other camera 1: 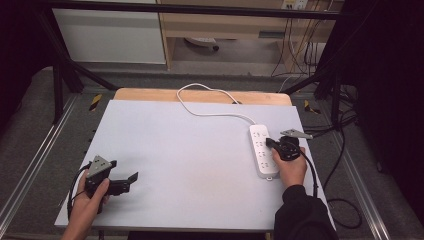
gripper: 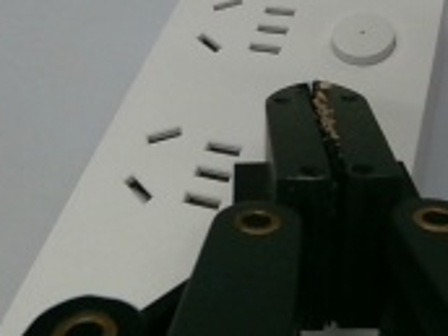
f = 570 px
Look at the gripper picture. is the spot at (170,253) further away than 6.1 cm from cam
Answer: yes
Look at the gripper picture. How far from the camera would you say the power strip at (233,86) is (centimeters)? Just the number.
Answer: 12.8
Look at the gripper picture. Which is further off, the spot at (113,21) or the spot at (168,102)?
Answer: spot at (113,21)
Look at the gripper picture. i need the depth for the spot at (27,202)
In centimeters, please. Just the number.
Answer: 16.2
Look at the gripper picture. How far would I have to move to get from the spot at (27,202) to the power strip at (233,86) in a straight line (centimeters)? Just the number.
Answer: 7.2
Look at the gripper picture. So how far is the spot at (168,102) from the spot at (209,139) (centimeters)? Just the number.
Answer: 1.5
